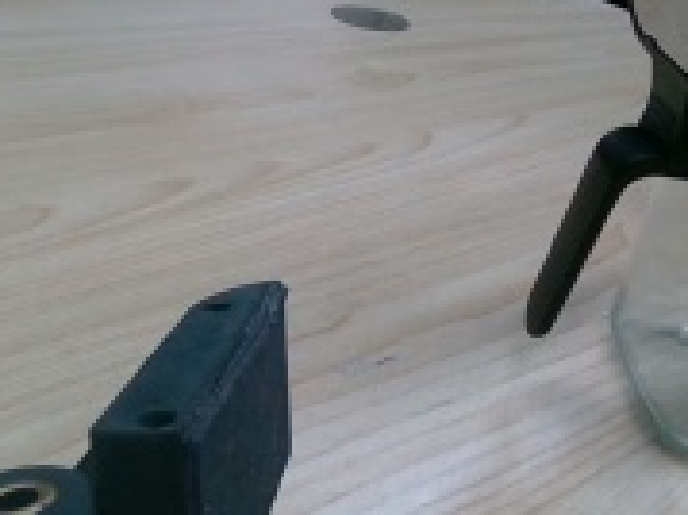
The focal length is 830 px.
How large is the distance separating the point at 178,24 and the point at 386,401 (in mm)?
299

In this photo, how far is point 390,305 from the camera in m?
0.252

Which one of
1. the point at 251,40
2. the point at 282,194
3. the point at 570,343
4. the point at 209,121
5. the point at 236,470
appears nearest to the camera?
the point at 236,470

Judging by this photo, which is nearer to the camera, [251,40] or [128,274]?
[128,274]

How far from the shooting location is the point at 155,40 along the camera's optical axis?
0.424 meters

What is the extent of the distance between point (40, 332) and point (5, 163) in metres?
0.098

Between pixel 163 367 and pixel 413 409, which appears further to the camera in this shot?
pixel 413 409

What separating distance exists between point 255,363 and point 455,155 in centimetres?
28.0

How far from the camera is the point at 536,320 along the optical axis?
0.219m

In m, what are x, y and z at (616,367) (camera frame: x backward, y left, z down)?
(-0.239, -0.081, 0.033)

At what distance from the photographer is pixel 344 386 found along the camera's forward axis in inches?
8.56

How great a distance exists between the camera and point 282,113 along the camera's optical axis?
0.369 m

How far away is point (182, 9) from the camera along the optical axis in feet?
1.547

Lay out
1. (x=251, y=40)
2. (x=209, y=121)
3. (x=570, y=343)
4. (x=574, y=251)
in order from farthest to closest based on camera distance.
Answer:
(x=251, y=40) → (x=209, y=121) → (x=570, y=343) → (x=574, y=251)

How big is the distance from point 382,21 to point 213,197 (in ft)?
0.856

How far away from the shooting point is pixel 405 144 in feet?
1.177

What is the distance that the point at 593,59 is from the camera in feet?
1.698

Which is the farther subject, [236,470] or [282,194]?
[282,194]

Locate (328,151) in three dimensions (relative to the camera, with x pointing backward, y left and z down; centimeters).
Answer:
(-34.2, 0.5, -4.2)

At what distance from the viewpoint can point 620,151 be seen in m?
0.192

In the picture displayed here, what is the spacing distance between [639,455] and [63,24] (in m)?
0.342

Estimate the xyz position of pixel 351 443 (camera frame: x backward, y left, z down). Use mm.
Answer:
(-199, -2, 45)

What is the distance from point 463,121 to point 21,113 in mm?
189
